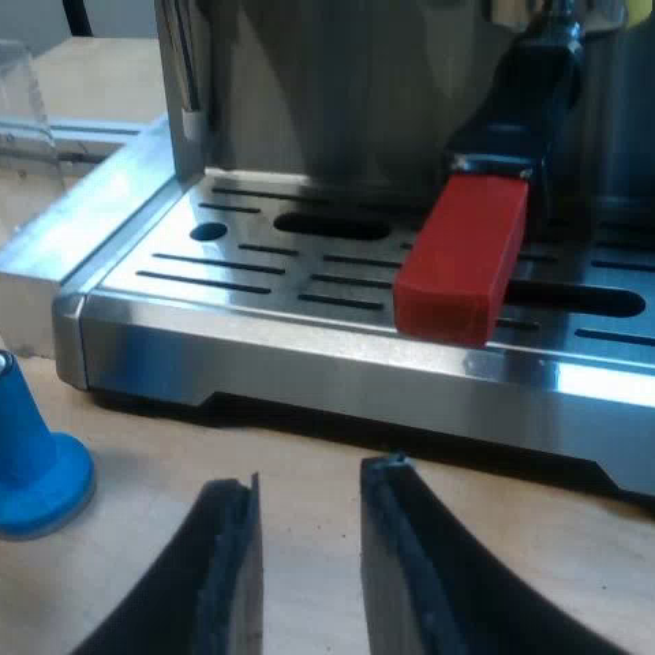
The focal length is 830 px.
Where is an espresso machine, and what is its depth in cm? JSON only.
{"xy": [371, 191], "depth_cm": 41.0}
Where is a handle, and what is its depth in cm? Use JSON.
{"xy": [450, 283], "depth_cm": 17.3}
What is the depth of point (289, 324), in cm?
33.1
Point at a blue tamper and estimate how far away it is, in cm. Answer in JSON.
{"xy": [29, 483], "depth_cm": 32.8}
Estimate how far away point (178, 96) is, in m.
0.42
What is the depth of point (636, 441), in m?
0.28
